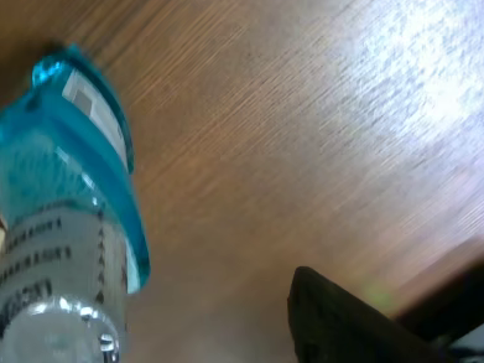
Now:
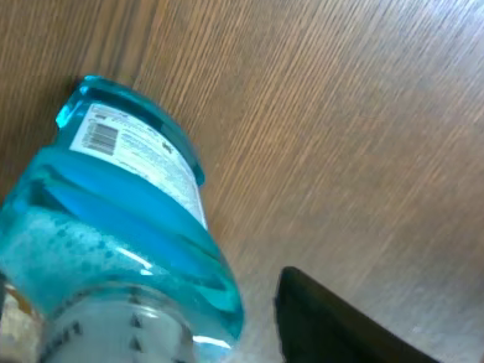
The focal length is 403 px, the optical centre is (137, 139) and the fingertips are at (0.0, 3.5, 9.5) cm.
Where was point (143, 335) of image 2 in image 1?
[105, 241]
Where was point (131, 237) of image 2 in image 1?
[100, 181]
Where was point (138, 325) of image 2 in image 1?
[101, 234]
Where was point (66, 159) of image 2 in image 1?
[60, 103]
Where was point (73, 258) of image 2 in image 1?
[55, 178]
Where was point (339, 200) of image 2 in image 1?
[222, 233]
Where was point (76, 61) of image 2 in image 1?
[66, 28]
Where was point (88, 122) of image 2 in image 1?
[72, 82]
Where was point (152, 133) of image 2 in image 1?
[112, 116]
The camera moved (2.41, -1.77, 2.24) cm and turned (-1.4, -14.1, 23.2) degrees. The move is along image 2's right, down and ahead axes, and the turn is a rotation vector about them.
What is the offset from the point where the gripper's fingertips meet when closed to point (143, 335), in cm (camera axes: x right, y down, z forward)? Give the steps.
Match in image 1: (105, 241)
Lens distortion: small
Without the rotation = (105, 241) rotated by (1.4, 14.1, -23.2) degrees = (244, 217)
Disparity in y = 217 − 335 = -118 px
Pixels from centre = 217 − 139 = 78 px
Depth = (focal length × move down − pixels from centre × move ahead) ÷ disparity = (403 × (-1.77) − 78 × 2.24) ÷ (-118) = (-713.31 − 174.72) ÷ (-118) = -888.03 ÷ (-118) = 7.5 cm
Right of the camera = (x − centre x) × depth ÷ focal length = (143 − 137) × 7.5 ÷ 403 = 0.1 cm
Down from the camera = (y − centre y) × depth ÷ focal length = (335 − 139) × 7.5 ÷ 403 = 3.6 cm
Offset = (right, down, depth) − fingertips = (0.1, 3.6, 7.5) − (0.0, 3.5, 9.5) = (0.1, 0.1, -2.0) cm
Between the fingers? yes
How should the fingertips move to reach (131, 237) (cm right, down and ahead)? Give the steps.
Match in image 1: (100, 181)
Lens distortion: small
Without the rotation = (100, 181) rotated by (1.4, 14.1, -23.2) degrees = (215, 163)
Disparity in x = 215 − 131 = 84 px
Pixels from centre = 215 − 137 = 78 px
Depth = (focal length × move right − pixels from centre × move ahead) ÷ disparity = (403 × 2.41 − 78 × 2.24) ÷ 84 = (971.23 − 174.72) ÷ 84 = 796.51 ÷ 84 = 9.5 cm
Right of the camera = (x − centre x) × depth ÷ focal length = (131 − 137) × 9.5 ÷ 403 = -0.1 cm
Down from the camera = (y − centre y) × depth ÷ focal length = (237 − 139) × 9.5 ÷ 403 = 2.3 cm
Offset = (right, down, depth) − fingertips = (-0.1, 2.3, 9.5) − (0.0, 3.5, 9.5) = (-0.1, -1.2, 0.0) cm
Between the fingers? maybe
